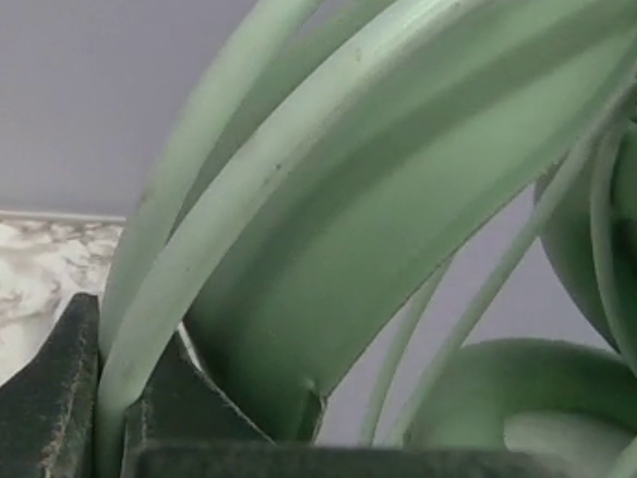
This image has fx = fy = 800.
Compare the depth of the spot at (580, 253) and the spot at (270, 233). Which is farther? Comparing the spot at (580, 253) with the spot at (270, 233), the object at greater depth is the spot at (580, 253).
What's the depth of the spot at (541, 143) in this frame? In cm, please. In camera coordinates, the spot at (541, 143) has a depth of 11.0 cm.
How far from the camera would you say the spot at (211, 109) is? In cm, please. From the viewpoint of this photo, the spot at (211, 109) is 9.9 cm away.
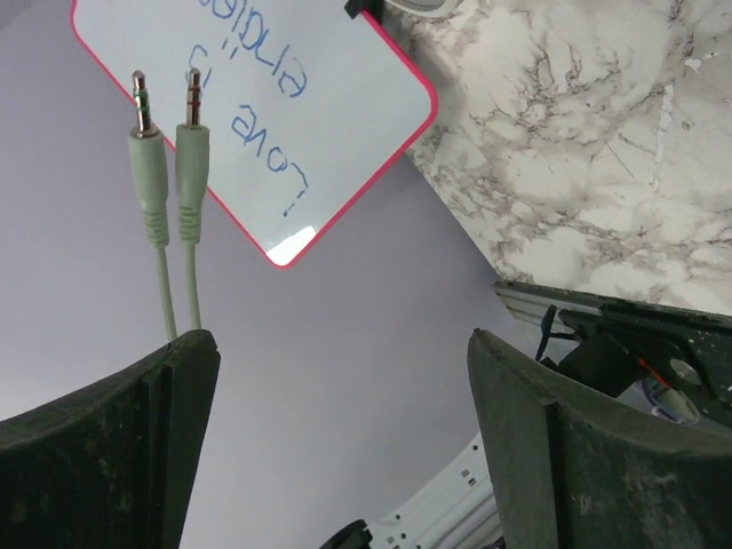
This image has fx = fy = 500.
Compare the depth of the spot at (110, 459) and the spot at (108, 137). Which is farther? Comparing the spot at (110, 459) with the spot at (108, 137), the object at greater depth is the spot at (108, 137).
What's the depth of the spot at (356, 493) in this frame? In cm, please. In camera coordinates, the spot at (356, 493) has a depth of 80.6 cm.
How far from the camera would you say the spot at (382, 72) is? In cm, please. From the viewpoint of this photo, the spot at (382, 72) is 45.8 cm away.
